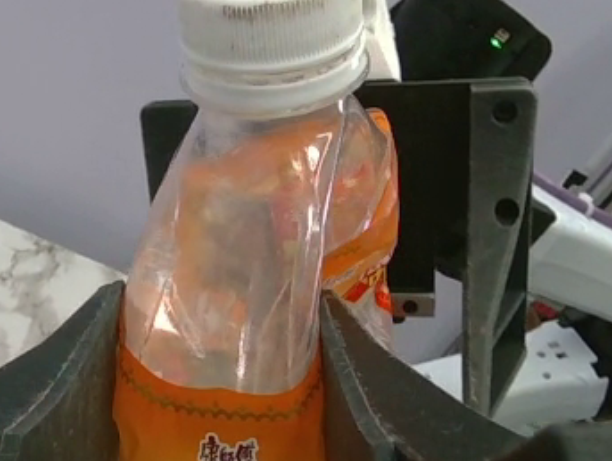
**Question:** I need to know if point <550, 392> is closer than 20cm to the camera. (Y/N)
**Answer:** N

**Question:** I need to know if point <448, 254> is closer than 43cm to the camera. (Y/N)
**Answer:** Y

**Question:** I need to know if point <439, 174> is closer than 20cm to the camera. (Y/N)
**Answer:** N

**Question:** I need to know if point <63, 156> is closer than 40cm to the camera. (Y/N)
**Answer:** N

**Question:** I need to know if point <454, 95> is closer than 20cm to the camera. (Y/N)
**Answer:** N

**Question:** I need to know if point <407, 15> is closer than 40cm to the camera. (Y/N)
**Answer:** Y

